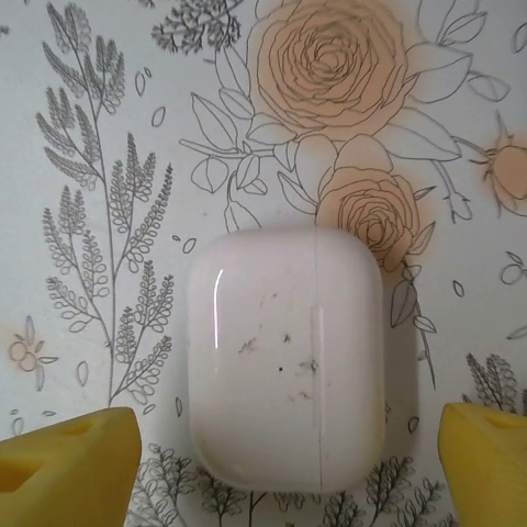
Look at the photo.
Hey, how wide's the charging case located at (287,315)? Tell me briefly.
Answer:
It's about 4.3 cm across.
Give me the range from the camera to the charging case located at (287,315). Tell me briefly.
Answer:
9.1 cm, roughly.
